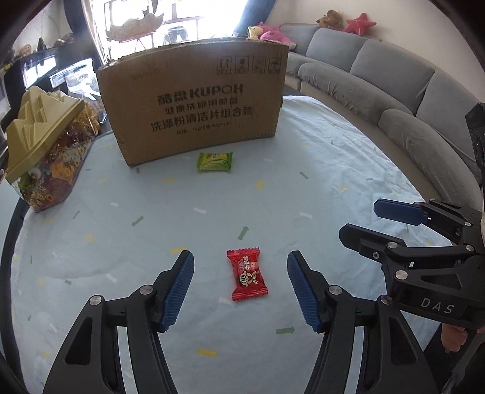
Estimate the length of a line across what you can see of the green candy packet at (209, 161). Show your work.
Physical size ≈ 4.3 cm
Edges: (197, 161), (231, 161)
Size in the image = 231 - 197 = 34 px
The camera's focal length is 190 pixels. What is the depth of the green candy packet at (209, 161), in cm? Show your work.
Distance from the camera = focal length · physical size / size in the image = 190 · 4.3 / 34 = 24.0 cm
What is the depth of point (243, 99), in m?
0.210
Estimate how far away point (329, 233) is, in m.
0.175
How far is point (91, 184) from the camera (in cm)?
21.3
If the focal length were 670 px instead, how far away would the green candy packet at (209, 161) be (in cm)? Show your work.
Distance from the camera = focal length · physical size / size in the image = 670 · 4.3 / 34 = 84.7 cm
